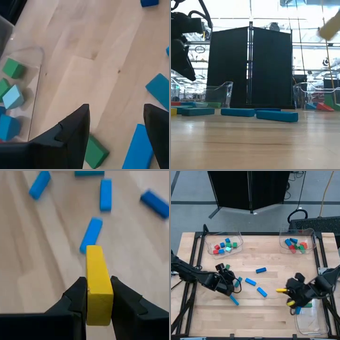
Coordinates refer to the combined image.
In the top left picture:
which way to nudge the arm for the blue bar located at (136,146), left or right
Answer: Right.
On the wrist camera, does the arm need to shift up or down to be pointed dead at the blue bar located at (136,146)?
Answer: Down.
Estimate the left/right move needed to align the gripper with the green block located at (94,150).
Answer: 1.8 centimetres left.
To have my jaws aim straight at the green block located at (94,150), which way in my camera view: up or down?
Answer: Down.
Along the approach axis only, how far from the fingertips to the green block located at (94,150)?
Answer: 5.3 centimetres.
